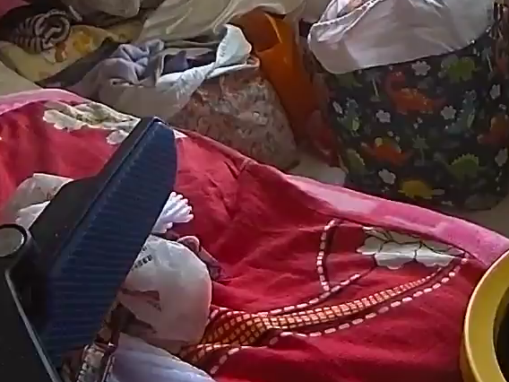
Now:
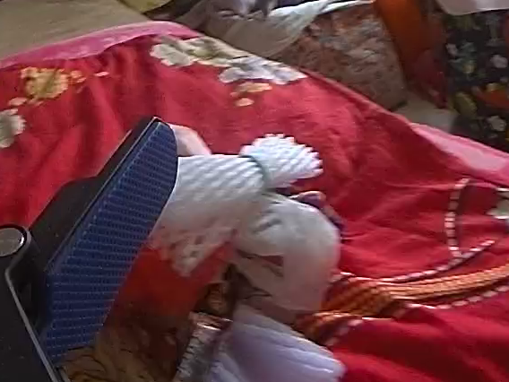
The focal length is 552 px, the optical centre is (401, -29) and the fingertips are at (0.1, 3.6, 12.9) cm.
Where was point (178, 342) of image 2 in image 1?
[72, 366]
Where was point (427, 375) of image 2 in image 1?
out of view
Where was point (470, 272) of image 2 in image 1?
[340, 303]
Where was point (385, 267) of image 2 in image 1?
[262, 303]
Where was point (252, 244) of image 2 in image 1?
[133, 280]
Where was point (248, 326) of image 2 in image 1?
[131, 353]
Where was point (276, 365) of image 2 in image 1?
out of view
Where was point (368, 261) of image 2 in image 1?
[246, 298]
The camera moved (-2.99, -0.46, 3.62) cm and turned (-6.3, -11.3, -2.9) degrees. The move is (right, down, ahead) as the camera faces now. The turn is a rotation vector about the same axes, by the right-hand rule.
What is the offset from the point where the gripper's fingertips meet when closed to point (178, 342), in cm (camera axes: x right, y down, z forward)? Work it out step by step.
In image 1: (72, 366)
Lens distortion: too large to triangulate
Depth ≈ 21.3 cm
Right of the camera ≈ -11.2 cm
Down from the camera ≈ 18.6 cm
From the fingertips = (right, down, depth) - fingertips = (-11.2, 18.6, 21.3) - (0.1, 3.6, 12.9) = (-11.3, 15.0, 8.4) cm
Would closing now pinch that exact spot? no
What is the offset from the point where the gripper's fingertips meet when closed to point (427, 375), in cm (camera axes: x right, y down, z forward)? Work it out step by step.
In image 1: out of view, so can't triangulate
Depth ≈ 23.0 cm
Right of the camera ≈ 1.3 cm
Down from the camera ≈ 21.0 cm
From the fingertips = (right, down, depth) - fingertips = (1.3, 21.0, 23.0) - (0.1, 3.6, 12.9) = (1.2, 17.4, 10.1) cm
Would closing now pinch that exact spot? no
